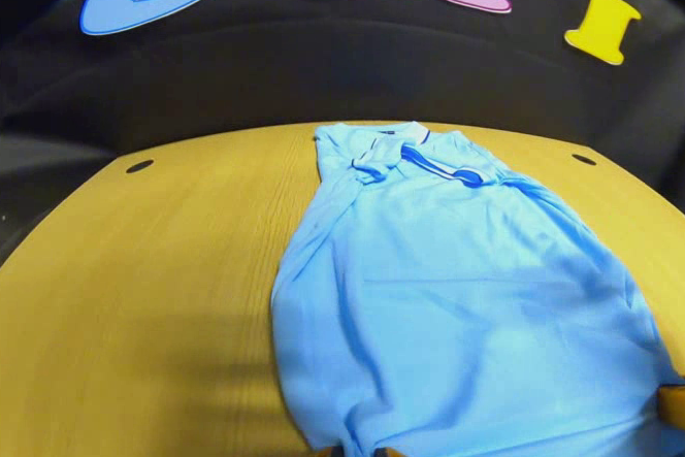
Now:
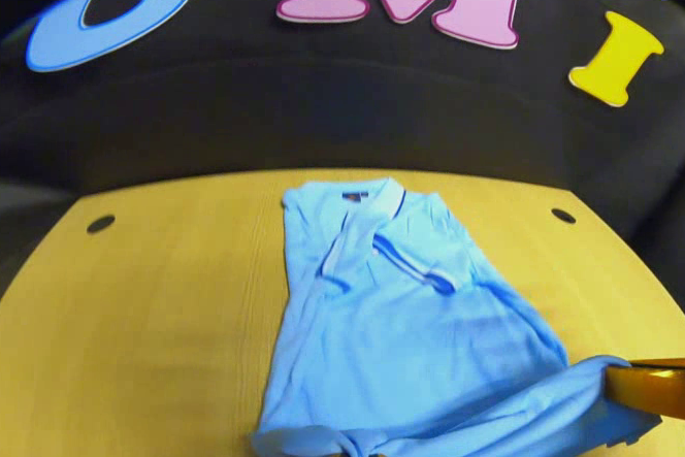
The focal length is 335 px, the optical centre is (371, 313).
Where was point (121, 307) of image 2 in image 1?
[152, 209]
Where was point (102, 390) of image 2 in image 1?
[116, 267]
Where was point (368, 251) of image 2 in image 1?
[397, 158]
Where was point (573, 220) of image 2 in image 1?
[594, 163]
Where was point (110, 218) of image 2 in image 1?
[143, 164]
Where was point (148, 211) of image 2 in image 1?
[181, 158]
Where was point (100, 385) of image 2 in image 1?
[115, 263]
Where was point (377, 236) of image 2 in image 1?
[405, 148]
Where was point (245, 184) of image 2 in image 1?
[277, 132]
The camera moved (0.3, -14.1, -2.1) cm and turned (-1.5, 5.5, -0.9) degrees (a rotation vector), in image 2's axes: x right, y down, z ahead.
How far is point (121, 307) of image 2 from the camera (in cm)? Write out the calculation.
In image 1: (152, 209)
Lens distortion: too large to triangulate
Depth: about 30.0 cm
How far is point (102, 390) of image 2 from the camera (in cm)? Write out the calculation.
In image 1: (116, 267)
Lens distortion: too large to triangulate
Depth: about 23.3 cm
